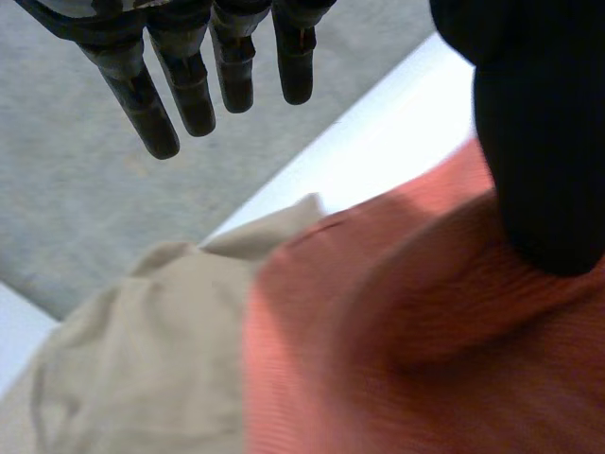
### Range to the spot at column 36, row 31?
Seen from the camera, the spot at column 36, row 31 lies at a depth of 19 inches.

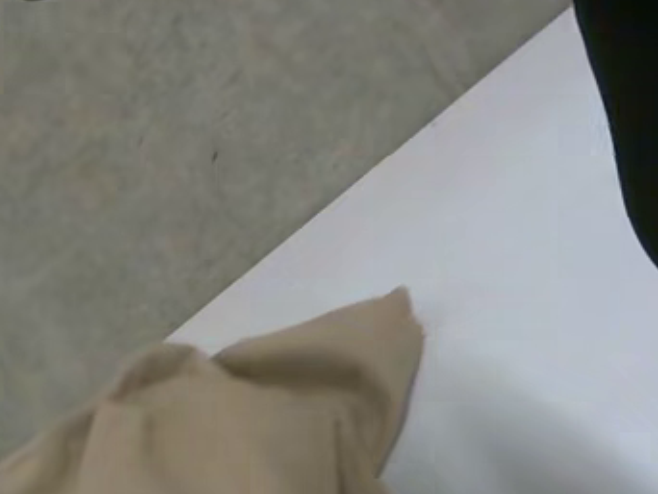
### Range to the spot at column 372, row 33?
Seen from the camera, the spot at column 372, row 33 lies at a depth of 26 inches.

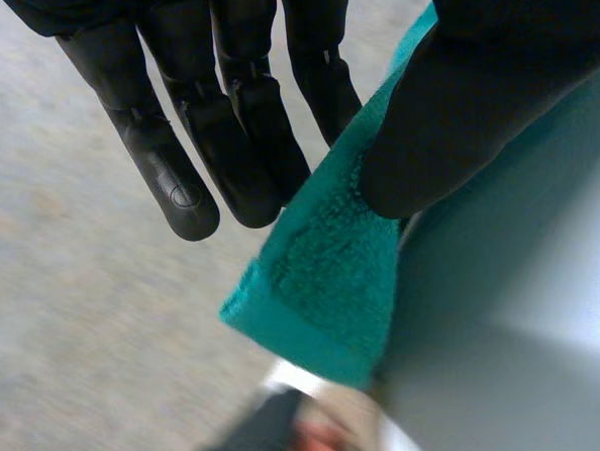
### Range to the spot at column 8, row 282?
Seen from the camera, the spot at column 8, row 282 lies at a depth of 21 inches.

